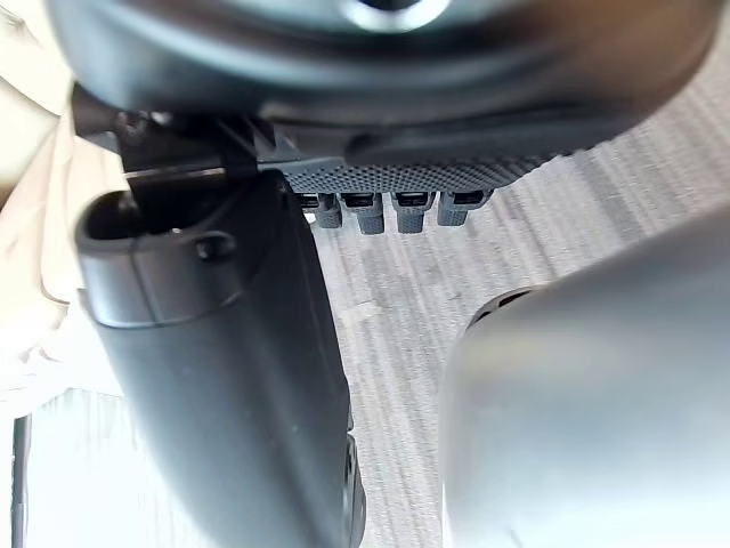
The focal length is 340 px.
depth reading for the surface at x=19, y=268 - 0.870 m
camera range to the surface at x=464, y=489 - 0.142 m
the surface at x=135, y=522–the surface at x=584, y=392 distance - 1.350 m
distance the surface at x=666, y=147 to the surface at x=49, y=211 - 1.261 m
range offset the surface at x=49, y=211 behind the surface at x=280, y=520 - 0.760 m
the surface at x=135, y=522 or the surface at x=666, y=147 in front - the surface at x=666, y=147
